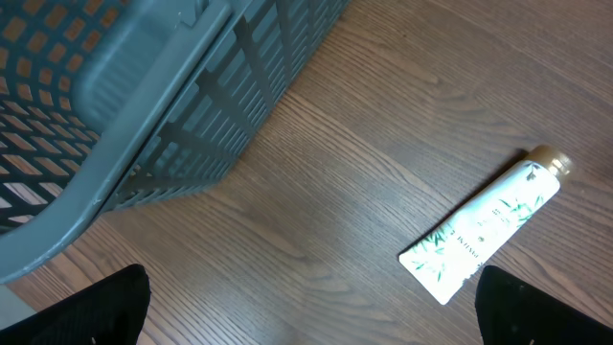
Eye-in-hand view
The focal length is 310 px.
What distance is the gray basket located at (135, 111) from the camera at in m? Roughly is fine. Return JSON.
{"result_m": 0.14}

Determine if the end effector, advanced 0.6 m along its pointing direction, would still be short of the gold cap. Return JSON.
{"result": false}

How far do I need to slide sideways to line up with the gold cap in m? Roughly is fine. Return JSON. Positive means right.
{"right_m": 0.27}

Lateral offset, tool tip to the gray basket in m? Roughly is fine. Return JSON. Positive means right.
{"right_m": -0.08}

What is the vertical displacement of the gray basket from the gripper axis in the gripper frame in m? Roughly is fine. Return JSON. Positive means up.
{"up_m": 0.04}

